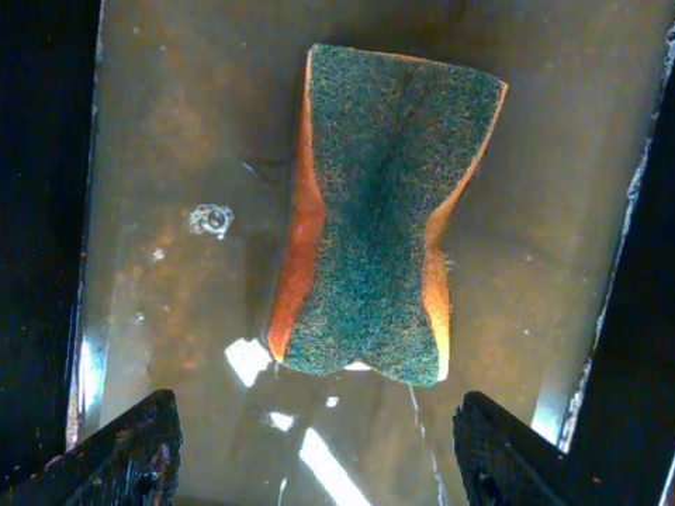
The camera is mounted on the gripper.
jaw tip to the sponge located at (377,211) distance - 2.0 inches
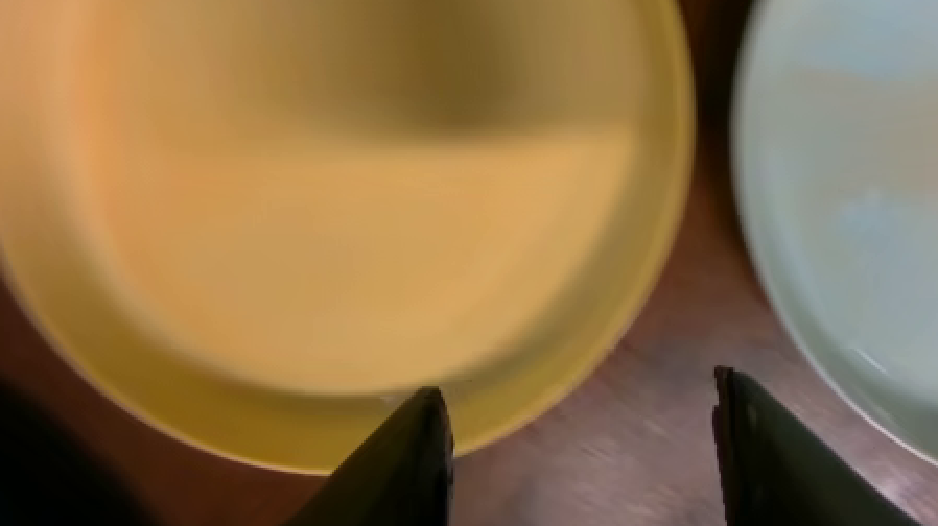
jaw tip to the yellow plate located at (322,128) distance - 5.0 inches
